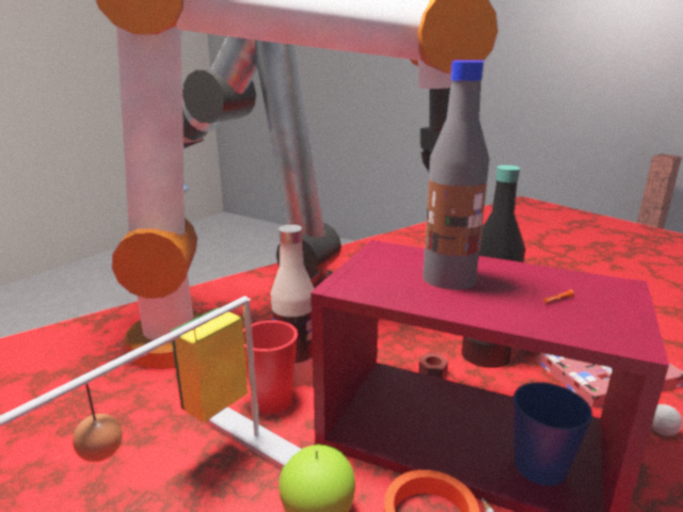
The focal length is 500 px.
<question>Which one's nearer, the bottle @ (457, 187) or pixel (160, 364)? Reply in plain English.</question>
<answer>Of pixel (160, 364) and the bottle @ (457, 187), the one nearer the lens is the bottle @ (457, 187).</answer>
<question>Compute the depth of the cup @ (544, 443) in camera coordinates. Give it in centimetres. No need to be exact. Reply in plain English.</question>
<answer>The z-distance from the camera to the cup @ (544, 443) is 51cm.</answer>
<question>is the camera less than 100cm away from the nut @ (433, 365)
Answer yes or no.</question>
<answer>Yes</answer>
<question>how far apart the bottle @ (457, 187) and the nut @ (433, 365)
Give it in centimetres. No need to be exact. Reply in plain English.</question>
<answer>From the bottle @ (457, 187) to the nut @ (433, 365) it is 36cm.</answer>
